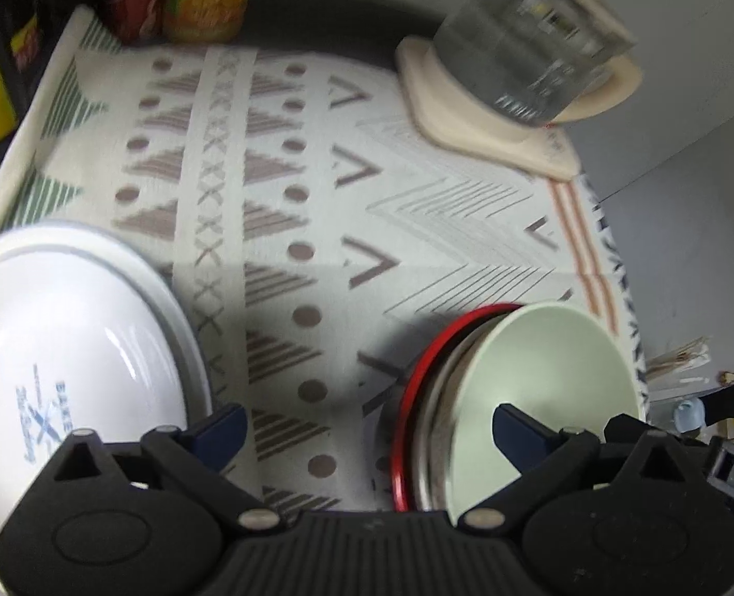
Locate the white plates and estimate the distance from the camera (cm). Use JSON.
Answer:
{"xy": [66, 342], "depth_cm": 16.5}

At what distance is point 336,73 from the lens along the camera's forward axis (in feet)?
1.039

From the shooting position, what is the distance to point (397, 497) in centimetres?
14.8

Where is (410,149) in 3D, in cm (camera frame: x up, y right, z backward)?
(13.1, 3.8, -32.0)

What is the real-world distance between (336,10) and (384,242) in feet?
0.906

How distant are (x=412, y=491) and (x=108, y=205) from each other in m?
0.250

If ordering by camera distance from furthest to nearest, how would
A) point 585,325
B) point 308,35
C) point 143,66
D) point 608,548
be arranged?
point 308,35 > point 143,66 > point 585,325 > point 608,548

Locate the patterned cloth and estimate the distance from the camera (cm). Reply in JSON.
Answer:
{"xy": [293, 187], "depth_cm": 26.6}

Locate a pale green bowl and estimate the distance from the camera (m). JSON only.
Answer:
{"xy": [548, 373], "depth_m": 0.216}

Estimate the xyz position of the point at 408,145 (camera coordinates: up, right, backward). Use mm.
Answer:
(135, 36, -320)

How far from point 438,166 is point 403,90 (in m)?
0.094

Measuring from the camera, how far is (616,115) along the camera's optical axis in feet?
1.848

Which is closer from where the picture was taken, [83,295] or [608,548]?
[608,548]

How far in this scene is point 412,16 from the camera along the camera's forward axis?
356 mm

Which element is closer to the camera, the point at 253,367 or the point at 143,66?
the point at 253,367

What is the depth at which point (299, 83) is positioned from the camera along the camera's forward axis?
299mm

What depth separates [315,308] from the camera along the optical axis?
0.797 ft

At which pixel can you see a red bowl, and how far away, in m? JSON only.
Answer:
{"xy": [413, 384], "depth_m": 0.165}

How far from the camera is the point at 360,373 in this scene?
241 millimetres

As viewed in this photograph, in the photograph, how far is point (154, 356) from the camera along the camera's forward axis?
167mm

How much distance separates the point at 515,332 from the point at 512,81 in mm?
222
